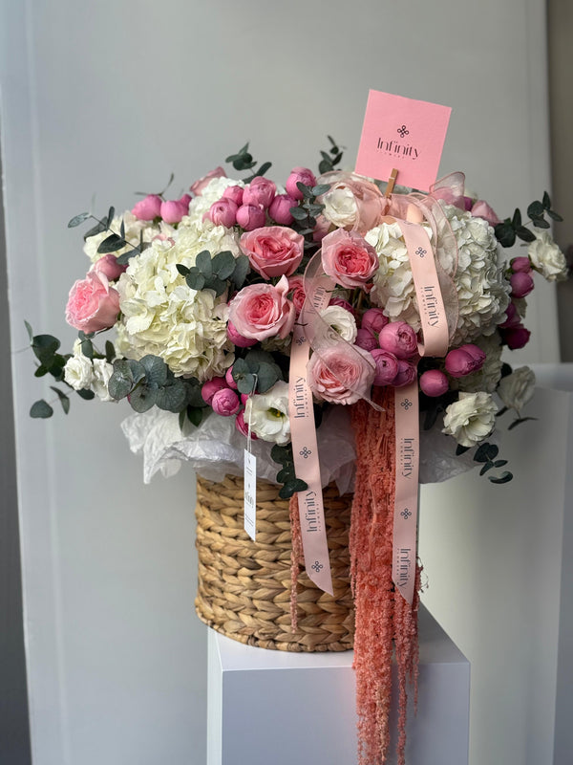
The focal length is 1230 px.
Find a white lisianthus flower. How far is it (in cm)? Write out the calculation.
Location: (269, 414)
Opposite edges: (272, 442), (275, 382)
Apparent size = sqrt((275 - 272)^2 + (442 - 382)^2) = 60 px
Actual size ≈ 6.6 cm
Distance = focal length * actual size / apparent size = 1230 * 6.6 / 60 = 135.3 cm
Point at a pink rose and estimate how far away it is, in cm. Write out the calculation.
Location: (263, 311)
Opposite edges: (229, 316), (293, 306)
Apparent size = sqrt((293 - 229)^2 + (316 - 306)^2) = 65 px
Actual size ≈ 7.0 cm
Distance = focal length * actual size / apparent size = 1230 * 7.0 / 65 = 132.5 cm
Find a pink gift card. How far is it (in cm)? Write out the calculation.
Location: (402, 140)
Opposite edges: (391, 94), (413, 187)
Apparent size = sqrt((413 - 391)^2 + (187 - 94)^2) = 96 px
Actual size ≈ 11.5 cm
Distance = focal length * actual size / apparent size = 1230 * 11.5 / 96 = 147.3 cm
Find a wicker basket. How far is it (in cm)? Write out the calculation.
Location: (265, 572)
Opposite edges: (197, 480), (340, 650)
Apparent size = sqrt((340 - 197)^2 + (650 - 480)^2) = 222 px
Actual size ≈ 27.4 cm
Distance = focal length * actual size / apparent size = 1230 * 27.4 / 222 = 151.8 cm
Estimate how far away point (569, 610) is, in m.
1.57
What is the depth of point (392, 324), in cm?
135.0
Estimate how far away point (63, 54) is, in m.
1.89
